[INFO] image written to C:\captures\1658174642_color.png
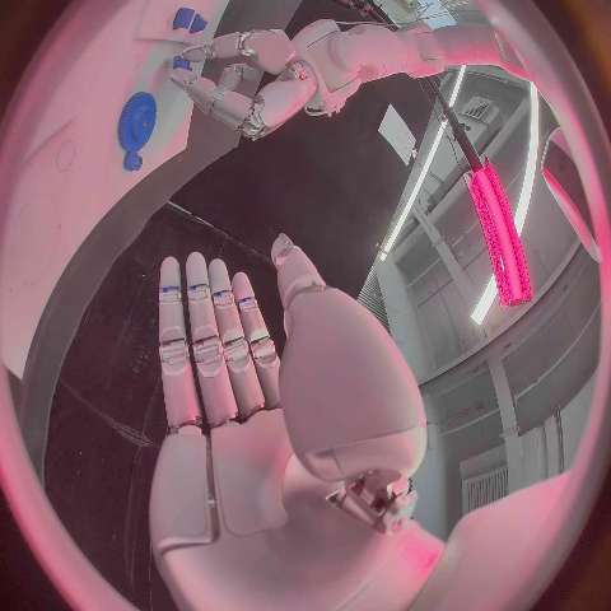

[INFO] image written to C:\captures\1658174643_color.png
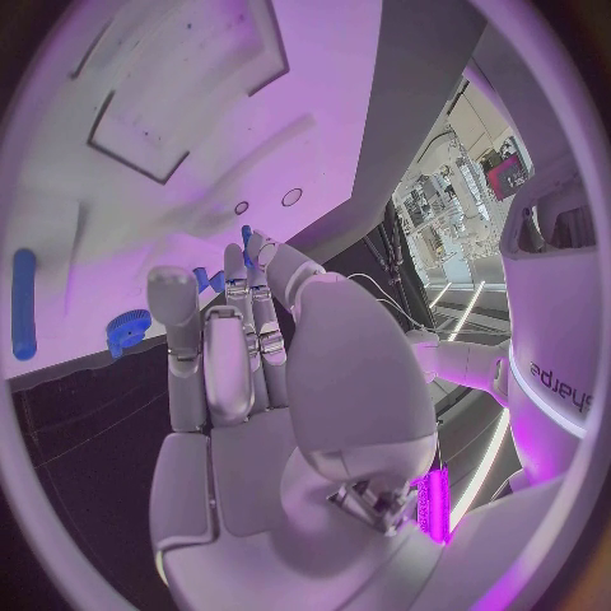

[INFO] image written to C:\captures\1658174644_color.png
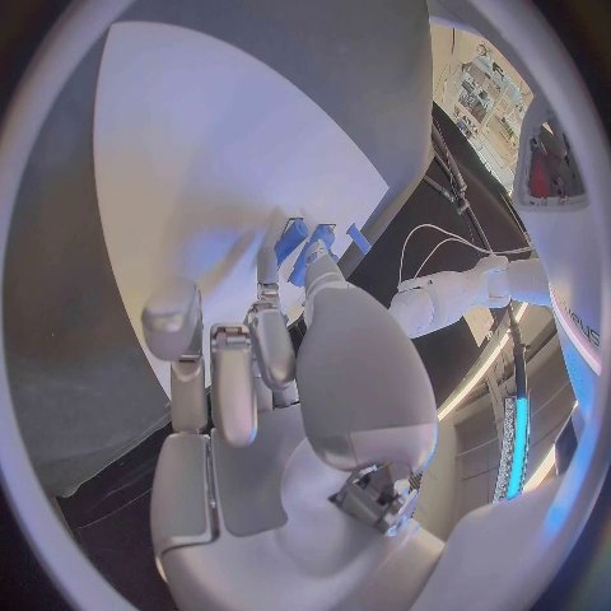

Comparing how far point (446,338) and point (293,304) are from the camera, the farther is point (446,338).
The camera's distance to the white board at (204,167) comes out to 0.2ft.
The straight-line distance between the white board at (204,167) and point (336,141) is 0.3ft.
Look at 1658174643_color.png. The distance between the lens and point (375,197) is 0.9ft.
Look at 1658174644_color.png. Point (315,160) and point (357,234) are 0.5ft apart.
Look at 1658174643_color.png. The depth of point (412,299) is 4.2ft.
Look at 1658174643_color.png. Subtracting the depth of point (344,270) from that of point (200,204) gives -1.8ft.
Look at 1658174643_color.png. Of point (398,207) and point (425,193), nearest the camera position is point (425,193).
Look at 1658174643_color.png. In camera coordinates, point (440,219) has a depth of 7.5ft.
